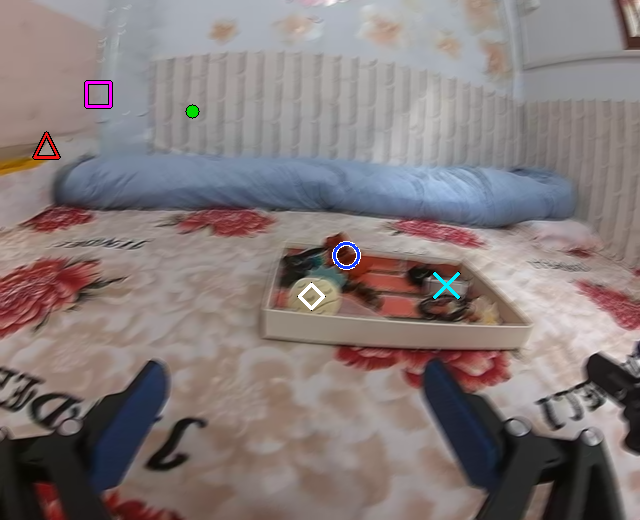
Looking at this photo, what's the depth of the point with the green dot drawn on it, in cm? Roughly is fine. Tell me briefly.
About 116 cm from the camera.

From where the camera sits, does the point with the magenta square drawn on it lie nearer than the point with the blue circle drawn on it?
No.

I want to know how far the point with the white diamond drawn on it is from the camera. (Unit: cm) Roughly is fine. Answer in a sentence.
It's 33 cm away.

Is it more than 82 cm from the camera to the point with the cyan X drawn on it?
No.

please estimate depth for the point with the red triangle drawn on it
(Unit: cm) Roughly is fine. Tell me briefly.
Looks like 70 cm.

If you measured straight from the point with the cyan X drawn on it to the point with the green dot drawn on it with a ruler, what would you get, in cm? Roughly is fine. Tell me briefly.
Somewhere around 124 cm.

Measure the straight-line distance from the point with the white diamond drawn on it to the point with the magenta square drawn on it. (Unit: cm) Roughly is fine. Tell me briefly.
139 cm or so.

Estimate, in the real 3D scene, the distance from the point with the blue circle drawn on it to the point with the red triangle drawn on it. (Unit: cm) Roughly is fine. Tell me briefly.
Approximately 108 cm.

